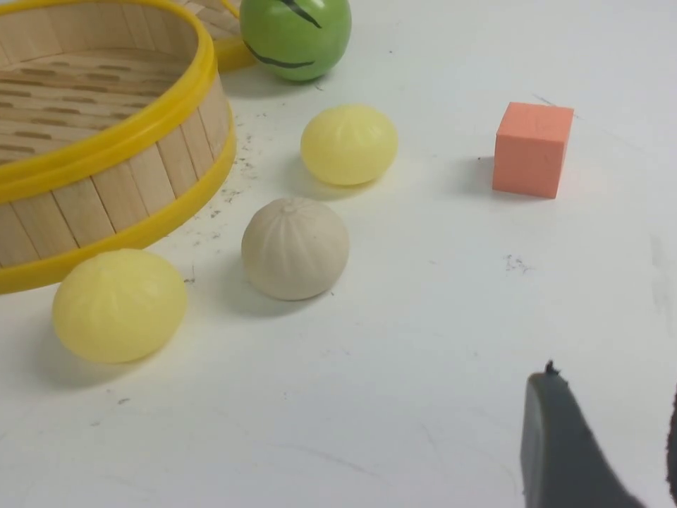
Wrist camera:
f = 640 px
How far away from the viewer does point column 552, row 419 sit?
That's 9.3 centimeters.

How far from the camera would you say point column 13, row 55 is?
46.0 centimeters, roughly.

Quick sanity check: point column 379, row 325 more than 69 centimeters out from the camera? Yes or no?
No.

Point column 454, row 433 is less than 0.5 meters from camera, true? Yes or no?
Yes.

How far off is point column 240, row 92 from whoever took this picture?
About 46.1 centimeters from the camera.

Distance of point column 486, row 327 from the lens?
Somewhere near 28.3 centimeters.

